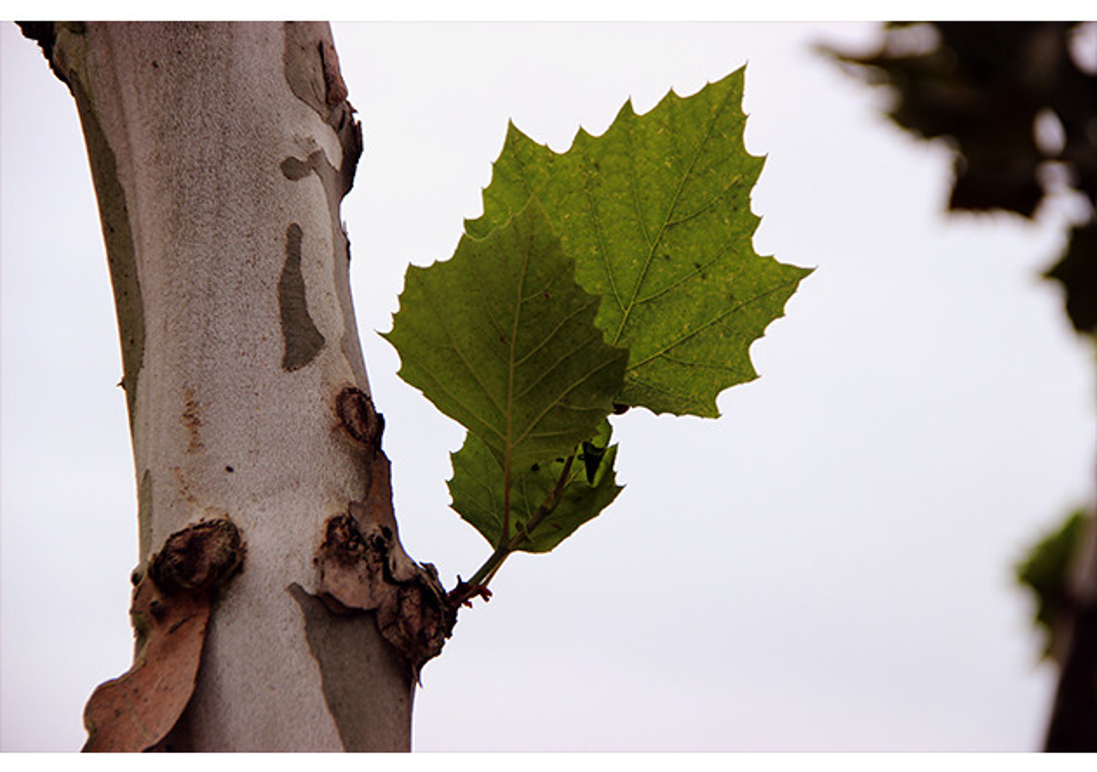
Find the distance between the knot on trunk at (383, 584) and the camera. [mm] Roughly is fine.
Answer: ~528 millimetres
Determine the length of the knot on trunk at (383, 584). [mm] Roughly is fine.
Answer: ~60 millimetres
